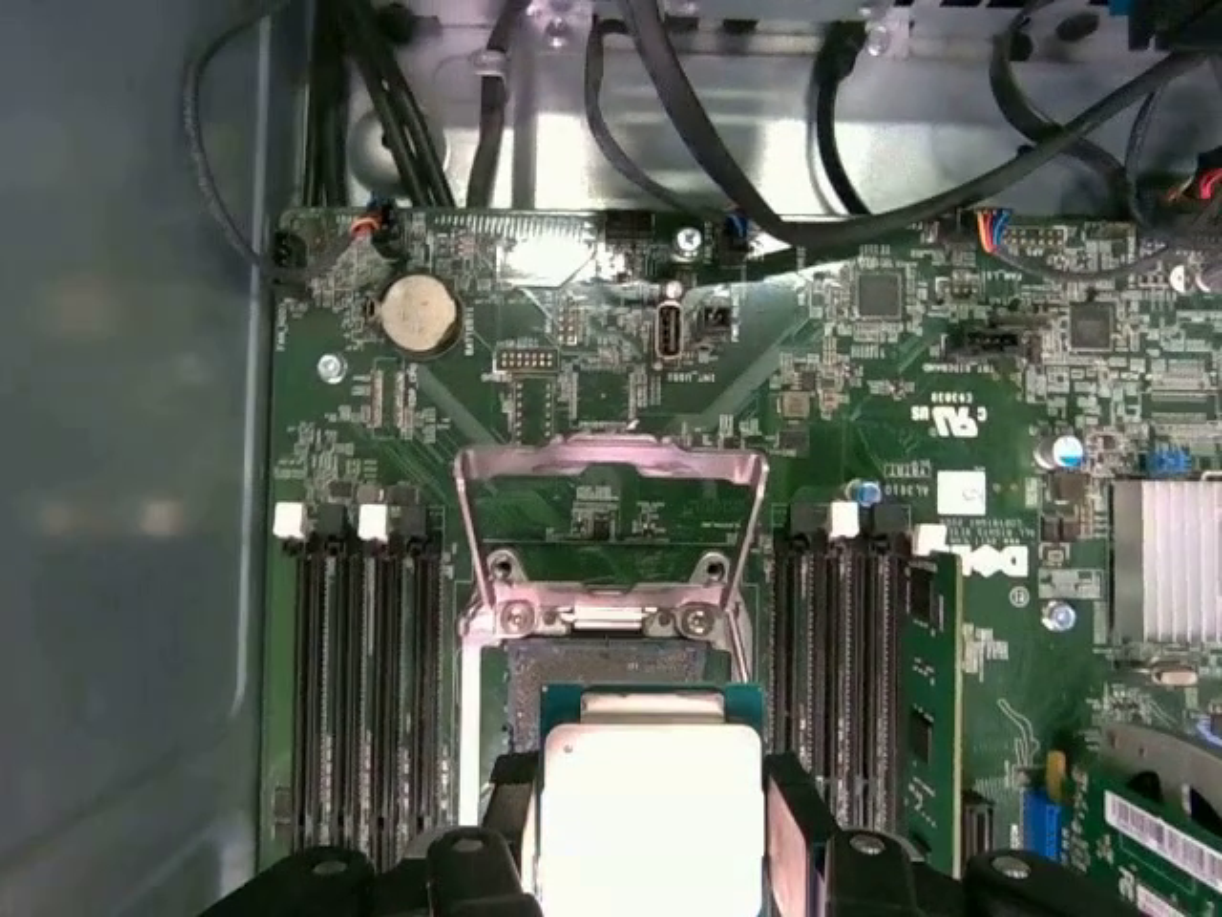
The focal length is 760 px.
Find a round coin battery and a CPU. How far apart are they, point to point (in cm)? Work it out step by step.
Round coin battery: pixel (421, 312), depth ~ 19.6 cm
CPU: pixel (652, 822), depth ~ 14.3 cm
Difference in the image plane ~ 12.2 cm
Depth difference = 19.6 - 14.3 = 5.3 cm
Distance = sqrt(difference in the image plane**2 + depth difference**2) = sqrt(12.2**2 + 5.3**2) = 13.3 cm
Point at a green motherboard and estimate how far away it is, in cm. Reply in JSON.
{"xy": [860, 381], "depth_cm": 20.3}
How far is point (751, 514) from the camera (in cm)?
20.0
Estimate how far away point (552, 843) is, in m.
0.144
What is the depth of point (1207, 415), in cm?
20.3
